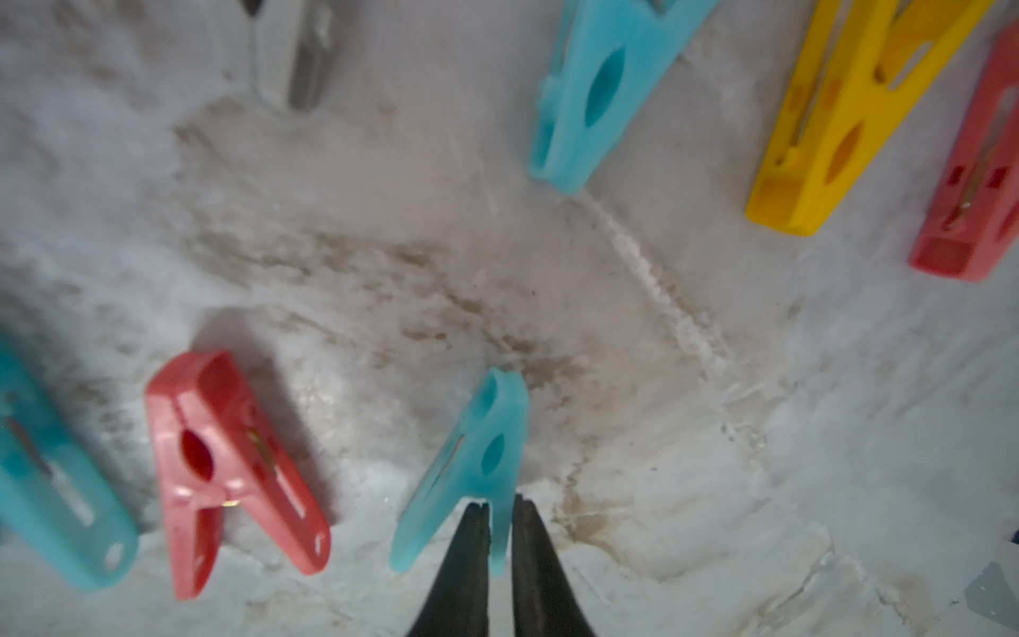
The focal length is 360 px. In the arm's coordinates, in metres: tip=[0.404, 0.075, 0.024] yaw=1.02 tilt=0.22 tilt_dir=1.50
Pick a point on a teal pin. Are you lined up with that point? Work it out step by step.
Teal pin: pixel (485, 440)
Going straight down, the gripper lands at: (498, 493)
Error right in the picture ≈ -0.005 m
Error up in the picture ≈ 0.027 m
Picture right, in the arm's axes = (cos(yaw), sin(yaw)) = (cos(1.02), sin(1.02)) = (0.523, 0.852)
Picture up, in the arm's axes = (-sin(yaw), cos(yaw)) = (-0.852, 0.523)
Move = error right · picture right + error up · picture up = -0.005 · (0.523, 0.852) + 0.027 · (-0.852, 0.523) = (-0.026, 0.010) m
Target = tip + move = (0.404, 0.075) + (-0.026, 0.010) = (0.378, 0.085) m
Length of the move = √((-0.026)² + 0.010²) = 0.028 m
Lined up (within 0.02 m)? 0.028 ≥ 0.02, so no
